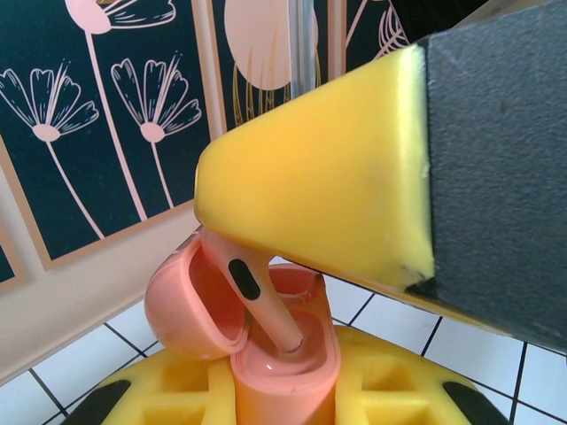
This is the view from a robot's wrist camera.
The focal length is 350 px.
depth of the spot at <201, 112>: 0.616m
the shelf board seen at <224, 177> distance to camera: not found
